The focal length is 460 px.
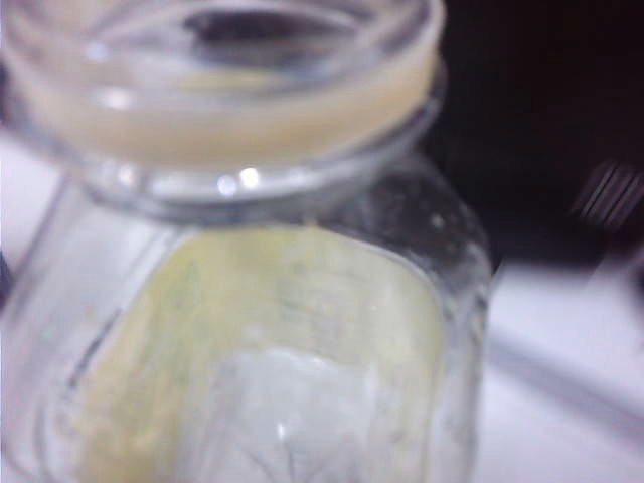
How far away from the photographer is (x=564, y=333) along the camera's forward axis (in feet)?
0.910

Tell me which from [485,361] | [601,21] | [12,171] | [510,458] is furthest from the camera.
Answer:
[12,171]

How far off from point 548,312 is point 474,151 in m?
0.122

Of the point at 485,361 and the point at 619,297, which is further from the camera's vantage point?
the point at 619,297

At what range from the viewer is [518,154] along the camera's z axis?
0.739ft

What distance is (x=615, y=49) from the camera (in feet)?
0.594

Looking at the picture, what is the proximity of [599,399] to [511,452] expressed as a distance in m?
0.061

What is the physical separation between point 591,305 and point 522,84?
0.542 feet

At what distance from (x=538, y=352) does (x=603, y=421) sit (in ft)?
0.149

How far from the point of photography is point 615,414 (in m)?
0.238

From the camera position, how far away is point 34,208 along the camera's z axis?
12.56 inches

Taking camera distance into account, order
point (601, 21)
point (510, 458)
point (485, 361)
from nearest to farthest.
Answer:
1. point (601, 21)
2. point (510, 458)
3. point (485, 361)

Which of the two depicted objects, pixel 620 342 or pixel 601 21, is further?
pixel 620 342

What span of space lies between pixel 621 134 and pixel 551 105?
0.102 ft

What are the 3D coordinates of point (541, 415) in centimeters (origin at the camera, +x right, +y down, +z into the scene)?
(11.1, 9.1, 23.9)

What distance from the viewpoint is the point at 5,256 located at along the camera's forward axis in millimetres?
286

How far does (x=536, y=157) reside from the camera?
0.222 m

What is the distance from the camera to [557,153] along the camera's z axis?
21.6 cm

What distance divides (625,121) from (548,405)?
0.144 m

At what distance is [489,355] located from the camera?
0.849 ft

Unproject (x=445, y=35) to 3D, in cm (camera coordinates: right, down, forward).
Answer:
(5.4, -9.4, 21.2)

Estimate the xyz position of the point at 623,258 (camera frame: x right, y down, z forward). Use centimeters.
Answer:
(18.6, 1.1, 29.0)

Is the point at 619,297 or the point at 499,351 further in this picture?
the point at 619,297
